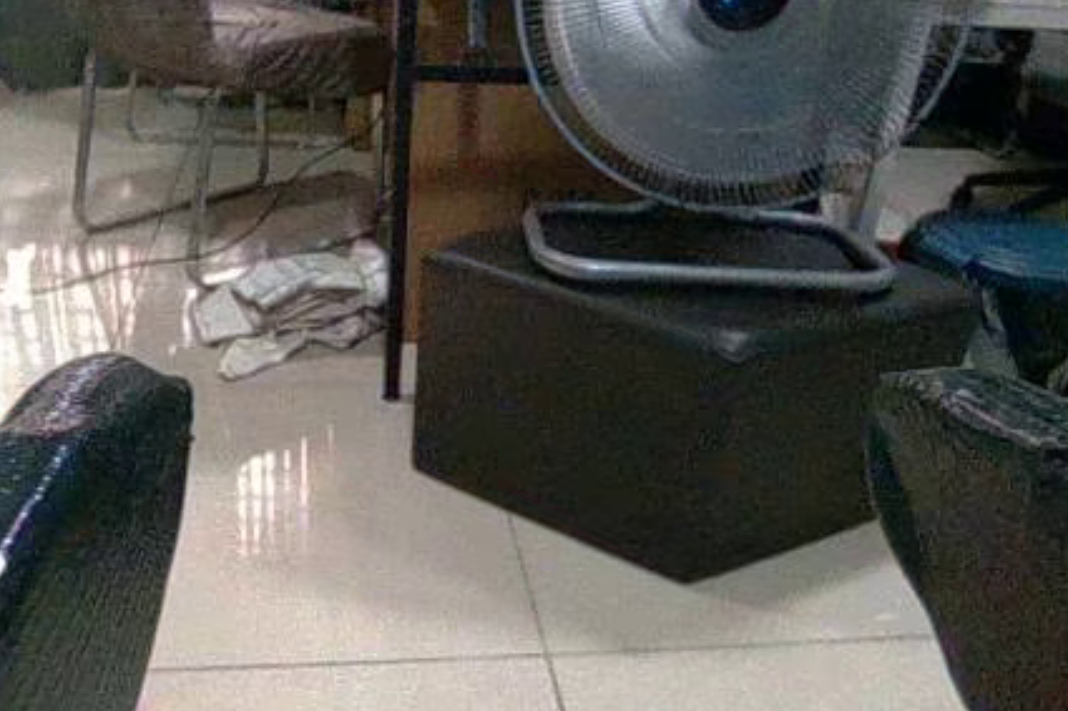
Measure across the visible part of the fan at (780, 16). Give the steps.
Actual span ≈ 43.5 cm
Opposite edges: (517, 7), (967, 24)
Apparent span = √((967 - 517)² + (24 - 7)²) = 450 px
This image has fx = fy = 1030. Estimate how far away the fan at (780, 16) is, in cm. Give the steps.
Depth = focal length · actual span / apparent span = 1030 · 43.5 / 450 = 99.6 cm
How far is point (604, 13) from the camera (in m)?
1.020
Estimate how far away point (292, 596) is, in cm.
104.6
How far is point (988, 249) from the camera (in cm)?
119.9
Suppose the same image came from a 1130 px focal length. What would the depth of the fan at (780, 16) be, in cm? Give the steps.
Depth = focal length · actual span / apparent span = 1130 · 43.5 / 450 = 109.2 cm
